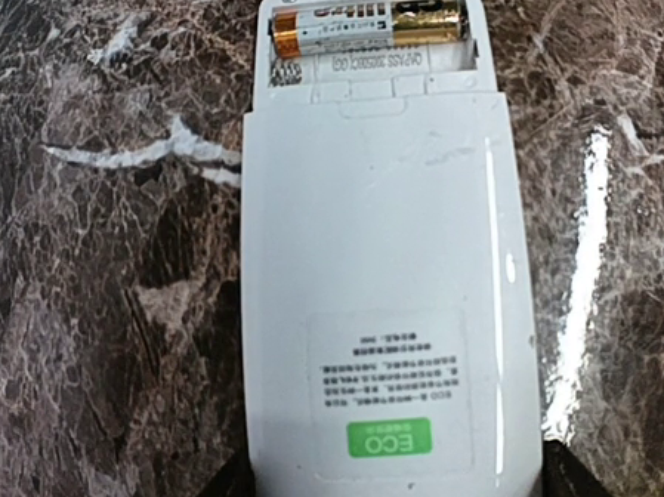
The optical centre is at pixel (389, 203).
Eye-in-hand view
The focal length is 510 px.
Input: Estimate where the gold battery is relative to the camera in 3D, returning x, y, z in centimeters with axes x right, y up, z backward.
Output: (-0.5, 3.9, -10.8)
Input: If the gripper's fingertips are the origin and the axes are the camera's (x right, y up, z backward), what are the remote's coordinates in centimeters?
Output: (-0.4, 3.8, 0.3)
